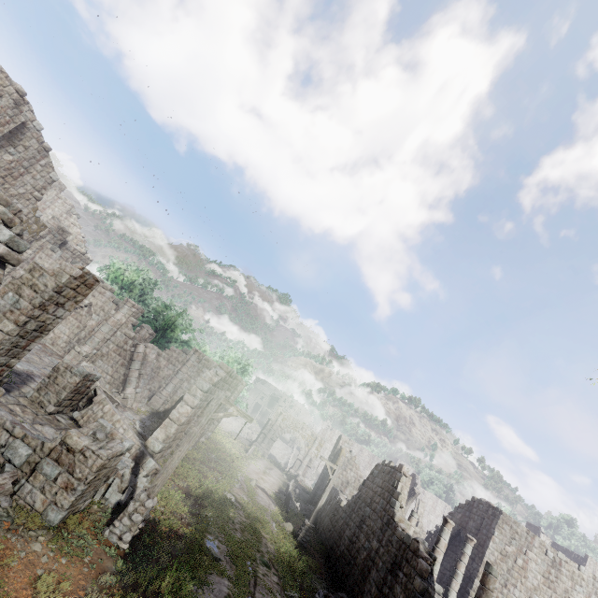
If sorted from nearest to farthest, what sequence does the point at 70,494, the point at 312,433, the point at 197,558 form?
the point at 70,494 < the point at 197,558 < the point at 312,433

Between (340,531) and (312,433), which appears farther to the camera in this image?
(312,433)

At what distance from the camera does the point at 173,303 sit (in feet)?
113

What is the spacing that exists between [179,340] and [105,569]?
27.4 meters

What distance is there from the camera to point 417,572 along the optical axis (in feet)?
37.1

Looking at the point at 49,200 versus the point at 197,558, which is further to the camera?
the point at 49,200

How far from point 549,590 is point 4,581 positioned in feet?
99.5

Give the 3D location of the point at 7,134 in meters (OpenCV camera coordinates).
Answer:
(-18.51, -10.49, 19.02)

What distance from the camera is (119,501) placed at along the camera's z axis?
9.91m

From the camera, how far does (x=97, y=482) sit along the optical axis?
27.9 ft

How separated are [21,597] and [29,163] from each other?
2554cm

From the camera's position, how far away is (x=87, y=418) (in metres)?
13.2

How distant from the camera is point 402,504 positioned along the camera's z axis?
49.8 ft

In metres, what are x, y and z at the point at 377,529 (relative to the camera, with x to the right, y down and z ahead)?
(4.03, 11.90, 15.45)

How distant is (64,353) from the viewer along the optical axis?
22.3m

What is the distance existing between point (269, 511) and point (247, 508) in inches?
111

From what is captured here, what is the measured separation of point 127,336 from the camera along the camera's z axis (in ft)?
75.9

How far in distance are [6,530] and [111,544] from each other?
2.67m

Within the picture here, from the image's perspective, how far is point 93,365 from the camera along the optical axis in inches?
874

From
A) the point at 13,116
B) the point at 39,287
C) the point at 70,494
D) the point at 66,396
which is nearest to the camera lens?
the point at 70,494

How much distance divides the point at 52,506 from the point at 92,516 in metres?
1.49

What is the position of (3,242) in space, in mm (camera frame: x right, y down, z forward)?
(-9945, -1901, 10055)

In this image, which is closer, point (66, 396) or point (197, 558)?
point (197, 558)
